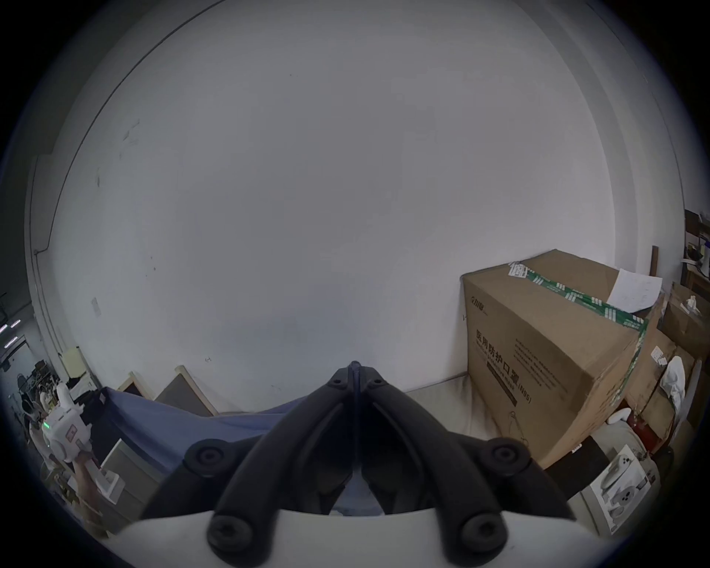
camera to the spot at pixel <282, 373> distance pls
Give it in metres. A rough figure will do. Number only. 0.89
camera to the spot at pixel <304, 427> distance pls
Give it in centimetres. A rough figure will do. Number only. 6
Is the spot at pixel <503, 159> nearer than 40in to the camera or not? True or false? true
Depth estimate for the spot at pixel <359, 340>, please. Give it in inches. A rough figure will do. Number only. 32
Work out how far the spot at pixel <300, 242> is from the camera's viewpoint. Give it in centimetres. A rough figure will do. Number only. 71
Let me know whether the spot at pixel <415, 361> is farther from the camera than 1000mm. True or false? false
